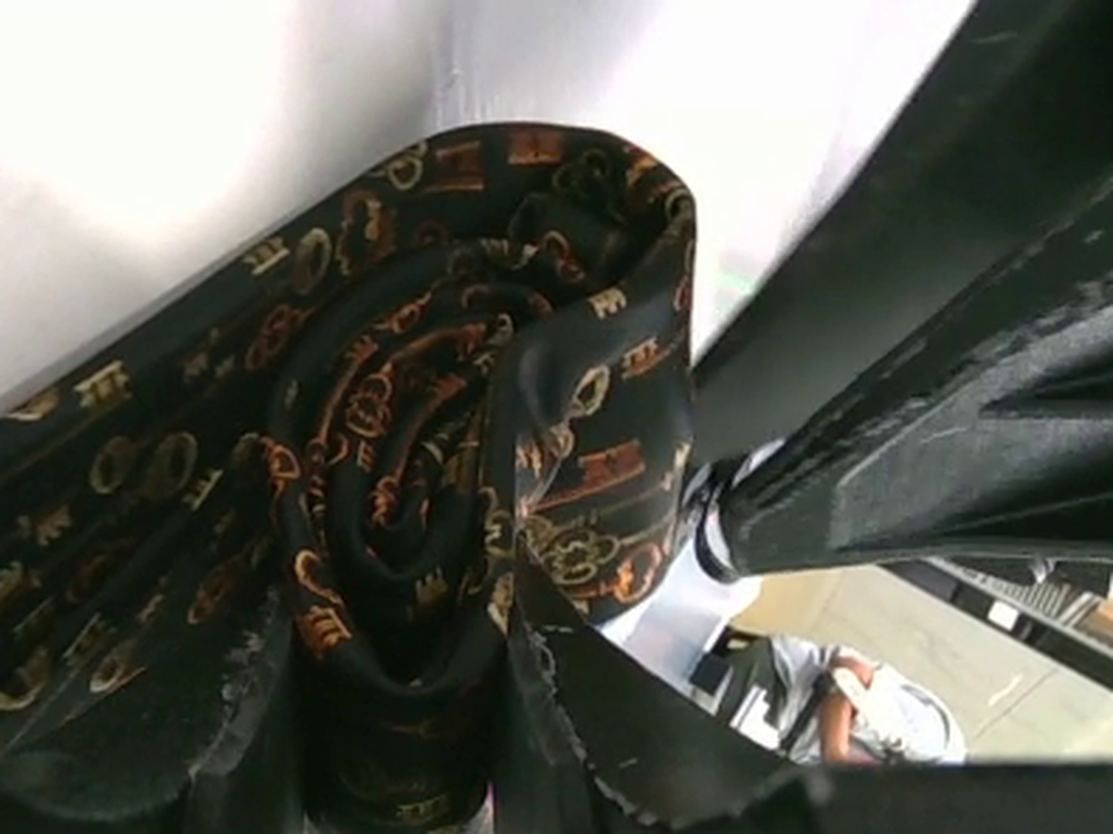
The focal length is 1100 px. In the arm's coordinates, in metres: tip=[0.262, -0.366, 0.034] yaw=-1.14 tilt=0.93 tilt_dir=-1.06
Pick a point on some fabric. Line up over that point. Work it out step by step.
Fabric: pixel (432, 378)
Where the gripper would land: (277, 485)
Error right in the picture: about 0.010 m
Error up in the picture: about 0.025 m
Picture right, in the arm's axes = (cos(yaw), sin(yaw)) = (cos(-1.14), sin(-1.14)) = (0.418, -0.909)
Picture up, in the arm's axes = (-sin(yaw), cos(yaw)) = (0.909, 0.418)
Move = error right * picture right + error up * picture up = 0.010 * (0.418, -0.909) + 0.025 * (0.909, 0.418) = (0.027, 0.001) m
Target = tip + move = (0.262, -0.366) + (0.027, 0.001) = (0.289, -0.365) m
Distance to move = sqrt(0.027^2 + 0.001^2) = 0.027 m
Lined up to begin with (within 0.02 m)? 0.027 >= 0.02, so no
